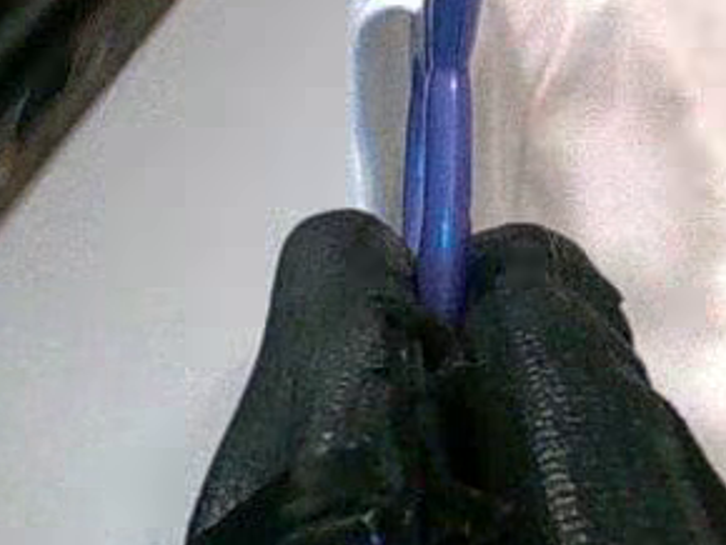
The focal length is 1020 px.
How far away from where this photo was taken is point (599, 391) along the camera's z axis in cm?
6.8

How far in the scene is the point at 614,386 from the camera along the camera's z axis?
0.227 ft

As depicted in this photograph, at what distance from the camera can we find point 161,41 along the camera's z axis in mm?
751

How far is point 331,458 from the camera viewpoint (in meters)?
0.063

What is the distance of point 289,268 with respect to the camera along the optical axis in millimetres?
86

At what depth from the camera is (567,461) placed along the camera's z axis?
0.210 ft

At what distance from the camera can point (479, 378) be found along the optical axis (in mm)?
73

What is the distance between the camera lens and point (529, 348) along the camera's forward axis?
0.072 metres

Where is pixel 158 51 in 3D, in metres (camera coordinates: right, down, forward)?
(-0.154, -0.165, 0.746)

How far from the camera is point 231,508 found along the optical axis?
6.5 cm
